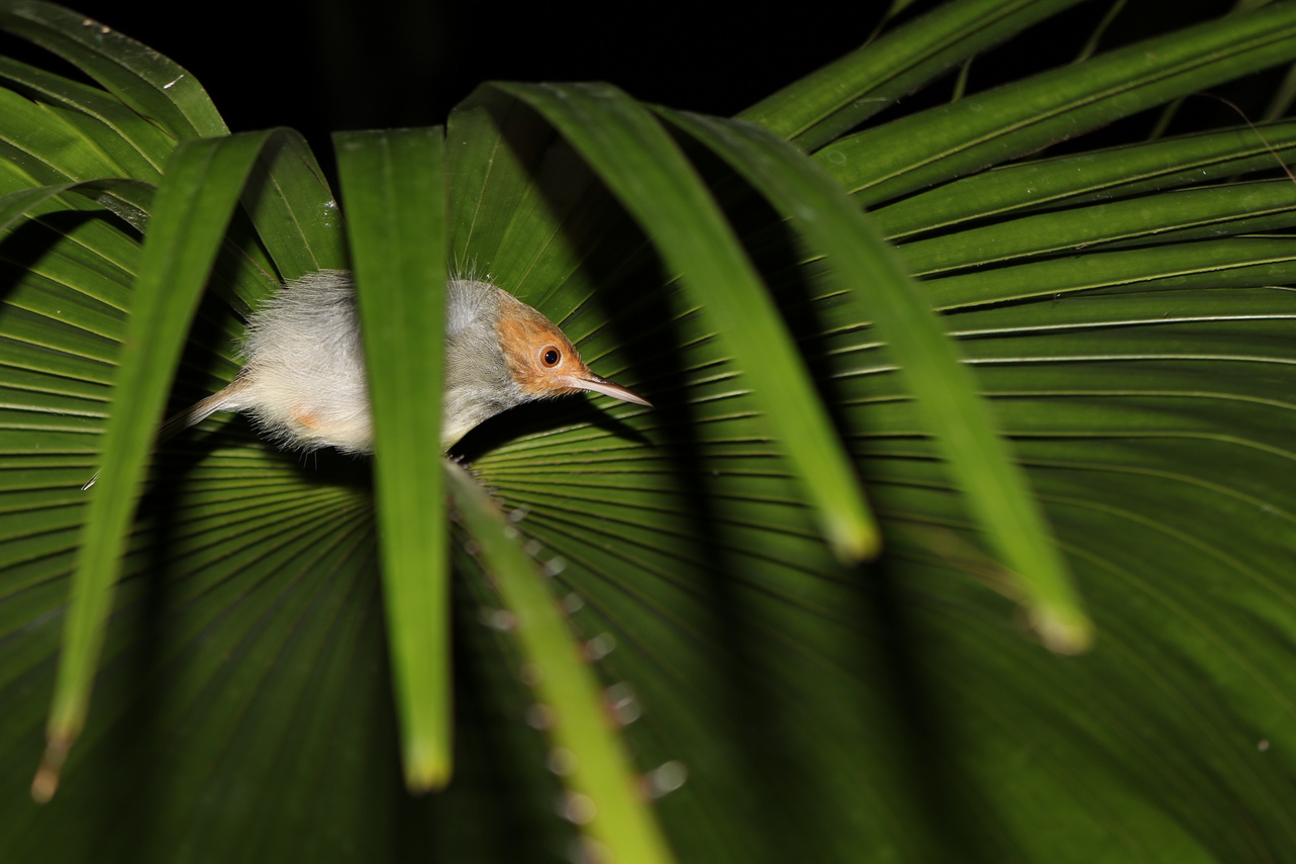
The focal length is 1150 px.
- width of the small bird at (334, 384): 34 millimeters
